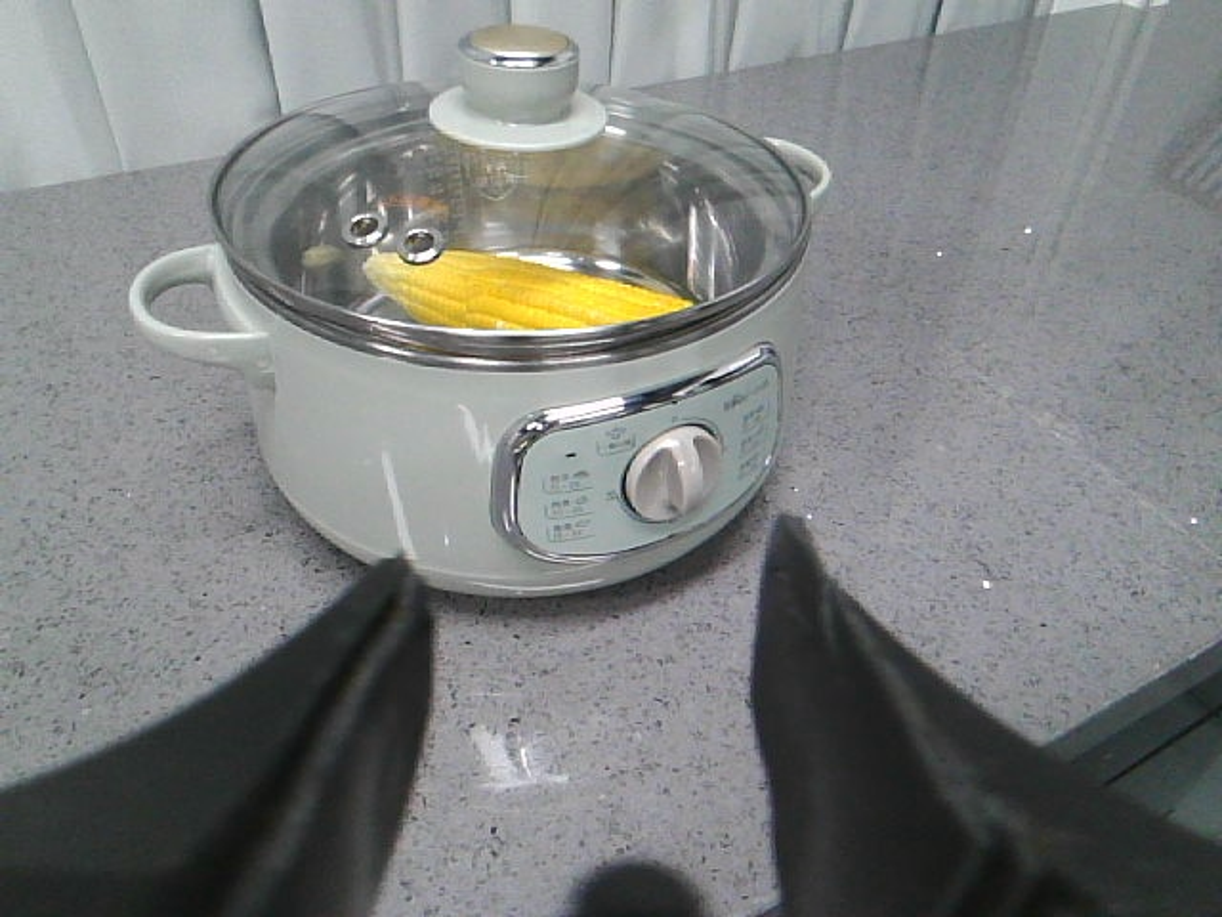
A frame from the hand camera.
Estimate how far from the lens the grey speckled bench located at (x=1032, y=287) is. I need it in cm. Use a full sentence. The grey speckled bench lies at roughly 60.1 centimeters from the camera.
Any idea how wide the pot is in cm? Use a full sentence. To fit around the pot, the fingers should spread 24.5 centimeters.
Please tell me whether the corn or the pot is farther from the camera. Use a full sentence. Comparing the corn with the pot, the object at greater depth is the corn.
